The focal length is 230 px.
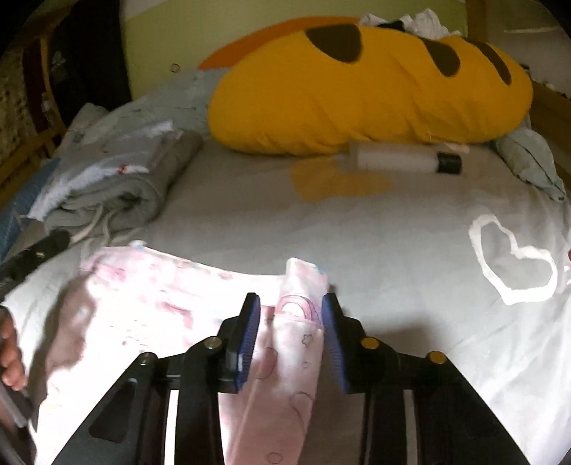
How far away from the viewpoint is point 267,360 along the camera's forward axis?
10.1cm

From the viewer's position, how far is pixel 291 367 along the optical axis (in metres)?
0.10

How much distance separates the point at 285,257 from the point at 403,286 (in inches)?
3.85

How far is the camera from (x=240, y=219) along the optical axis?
0.779 ft

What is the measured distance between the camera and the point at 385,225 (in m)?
0.20

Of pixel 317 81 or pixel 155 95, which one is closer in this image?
pixel 317 81

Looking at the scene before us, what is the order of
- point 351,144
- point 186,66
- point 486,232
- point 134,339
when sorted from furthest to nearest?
1. point 186,66
2. point 351,144
3. point 486,232
4. point 134,339

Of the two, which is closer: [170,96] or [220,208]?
[220,208]

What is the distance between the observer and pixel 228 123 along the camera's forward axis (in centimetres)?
29.2

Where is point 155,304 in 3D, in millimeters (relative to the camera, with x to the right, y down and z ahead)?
(-94, 51, 141)

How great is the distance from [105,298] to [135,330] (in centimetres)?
4.8

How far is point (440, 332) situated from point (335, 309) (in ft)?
0.30

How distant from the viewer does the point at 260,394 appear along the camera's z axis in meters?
0.09

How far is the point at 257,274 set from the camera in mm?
182

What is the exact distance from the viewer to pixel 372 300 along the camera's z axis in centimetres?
15.0

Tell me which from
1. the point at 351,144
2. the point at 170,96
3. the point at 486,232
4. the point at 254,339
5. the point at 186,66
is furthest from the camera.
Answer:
the point at 186,66

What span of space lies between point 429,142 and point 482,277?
268 millimetres

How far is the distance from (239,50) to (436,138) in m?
0.62

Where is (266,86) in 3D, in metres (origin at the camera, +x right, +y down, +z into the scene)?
(-0.025, -0.189, 0.254)

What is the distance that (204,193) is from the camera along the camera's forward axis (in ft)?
0.94

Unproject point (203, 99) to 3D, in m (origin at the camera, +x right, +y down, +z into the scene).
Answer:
(-0.218, -0.352, 0.509)

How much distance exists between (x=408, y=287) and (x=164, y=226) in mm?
264

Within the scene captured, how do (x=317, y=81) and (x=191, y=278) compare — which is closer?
(x=191, y=278)
